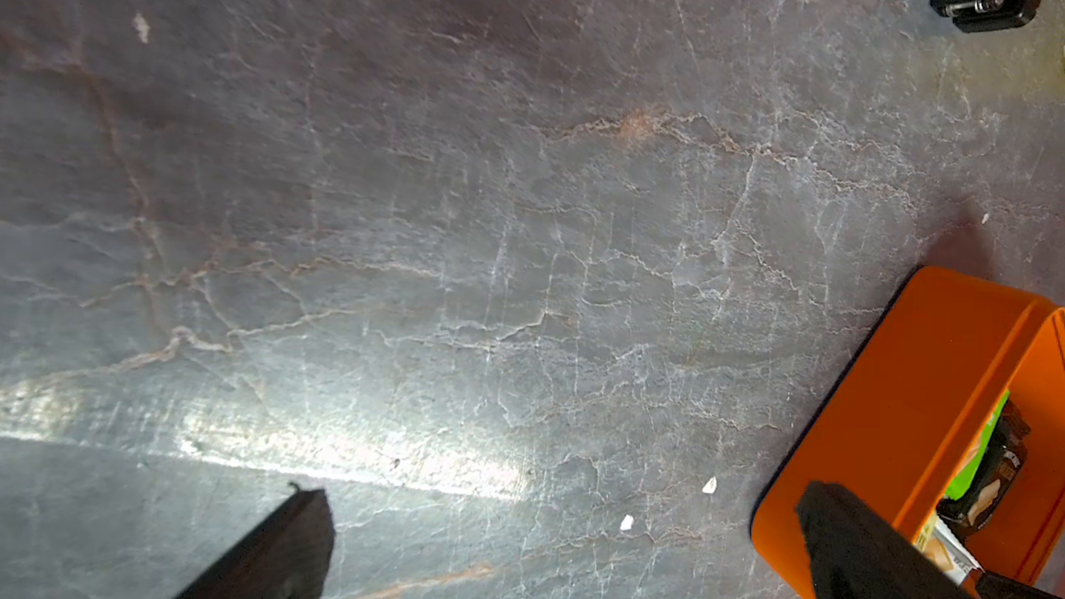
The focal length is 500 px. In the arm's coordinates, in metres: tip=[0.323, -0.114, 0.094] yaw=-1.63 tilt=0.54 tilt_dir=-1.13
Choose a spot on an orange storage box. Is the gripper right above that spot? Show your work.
Orange storage box: at (968, 338)
Spot straight below the gripper: (453, 341)
Error right in the picture ≈ 0.243 m
Error up in the picture ≈ -0.034 m
Picture right, in the arm's axes = (cos(yaw), sin(yaw)) = (cos(-1.63), sin(-1.63)) = (-0.059, -0.998)
Picture up, in the arm's axes = (-sin(yaw), cos(yaw)) = (0.998, -0.059)
Move = error right * picture right + error up * picture up = 0.243 * (-0.059, -0.998) + (-0.034) * (0.998, -0.059) = (-0.048, -0.241) m
New position = tip + move = (0.323, -0.114) + (-0.048, -0.241) = (0.275, -0.355) m
Length of the move = sqrt((-0.048)^2 + (-0.241)^2) = 0.246 m
Lined up (within 0.02 m)? 0.246 >= 0.02, so no
